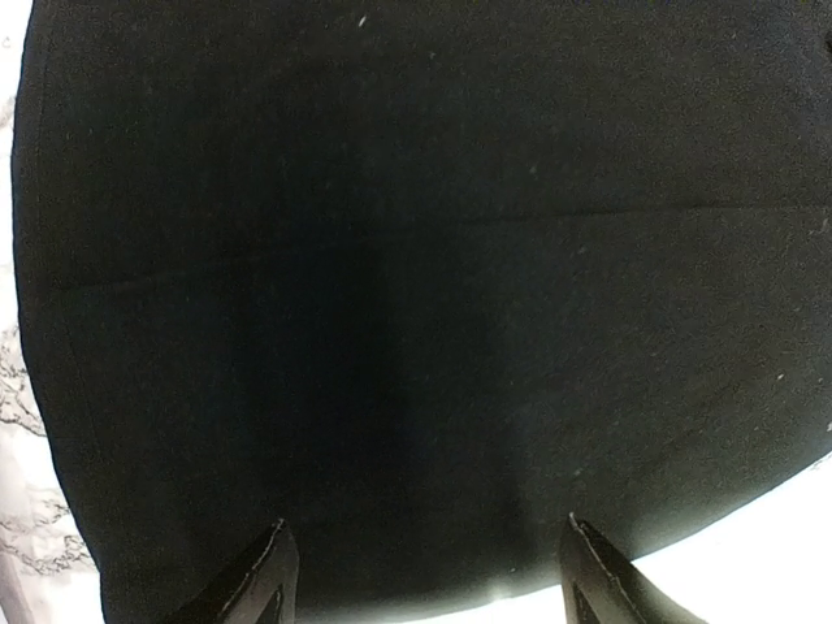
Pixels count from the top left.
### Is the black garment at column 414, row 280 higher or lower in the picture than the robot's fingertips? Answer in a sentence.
In the picture, the black garment at column 414, row 280 appears higher than the robot's fingertips.

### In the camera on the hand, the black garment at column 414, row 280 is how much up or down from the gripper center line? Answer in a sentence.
Offset is 42 mm up.

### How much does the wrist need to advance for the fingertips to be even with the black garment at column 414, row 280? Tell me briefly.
Roughly 65 mm ahead of the tips.

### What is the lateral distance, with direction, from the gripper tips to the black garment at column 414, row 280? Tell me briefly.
4 mm to the left or so.

